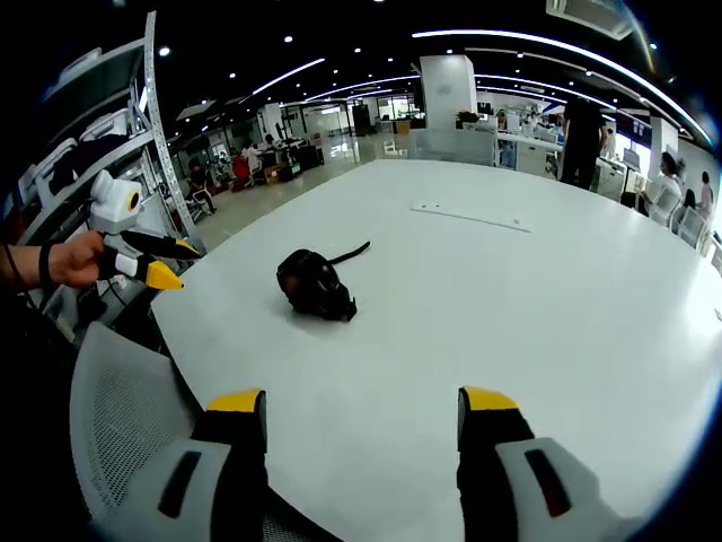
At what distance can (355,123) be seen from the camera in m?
4.957

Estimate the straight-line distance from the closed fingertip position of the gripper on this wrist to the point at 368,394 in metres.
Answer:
0.117

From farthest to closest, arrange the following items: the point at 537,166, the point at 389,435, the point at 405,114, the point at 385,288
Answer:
1. the point at 405,114
2. the point at 537,166
3. the point at 385,288
4. the point at 389,435

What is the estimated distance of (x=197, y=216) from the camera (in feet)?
10.953

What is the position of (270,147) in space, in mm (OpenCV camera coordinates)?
(-2009, -2757, 4191)

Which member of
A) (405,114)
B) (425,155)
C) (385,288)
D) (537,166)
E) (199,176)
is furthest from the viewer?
(405,114)

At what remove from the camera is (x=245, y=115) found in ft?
14.672

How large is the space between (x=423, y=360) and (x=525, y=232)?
0.382 meters

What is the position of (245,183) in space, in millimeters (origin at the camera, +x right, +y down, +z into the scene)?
(-2542, -2004, 4303)

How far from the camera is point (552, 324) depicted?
9.58 inches

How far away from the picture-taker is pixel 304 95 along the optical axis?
15.215ft

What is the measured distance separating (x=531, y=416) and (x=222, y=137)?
22.137 ft

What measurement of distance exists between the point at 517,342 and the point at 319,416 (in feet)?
0.786

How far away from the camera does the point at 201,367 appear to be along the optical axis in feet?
0.883

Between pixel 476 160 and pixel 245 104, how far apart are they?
6256mm

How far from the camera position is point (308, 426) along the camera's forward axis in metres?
0.203

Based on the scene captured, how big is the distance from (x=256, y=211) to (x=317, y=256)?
3.125 m

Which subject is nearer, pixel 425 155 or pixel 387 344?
pixel 387 344

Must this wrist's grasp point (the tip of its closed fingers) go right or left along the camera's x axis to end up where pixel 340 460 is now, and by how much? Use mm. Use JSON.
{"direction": "left", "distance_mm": 27}

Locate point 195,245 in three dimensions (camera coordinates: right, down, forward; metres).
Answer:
(-0.767, -0.148, 0.872)

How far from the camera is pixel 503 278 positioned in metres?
0.327

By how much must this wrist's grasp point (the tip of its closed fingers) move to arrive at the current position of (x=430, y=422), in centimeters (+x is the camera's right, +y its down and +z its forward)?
(5.7, 7.6, 6.5)

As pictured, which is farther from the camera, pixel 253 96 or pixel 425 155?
pixel 253 96

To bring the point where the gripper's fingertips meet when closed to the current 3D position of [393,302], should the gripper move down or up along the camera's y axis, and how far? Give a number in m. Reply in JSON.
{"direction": "up", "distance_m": 0.029}

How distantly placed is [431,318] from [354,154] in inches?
197.83

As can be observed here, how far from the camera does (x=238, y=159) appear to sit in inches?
158.69

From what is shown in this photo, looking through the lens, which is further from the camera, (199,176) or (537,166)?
(199,176)
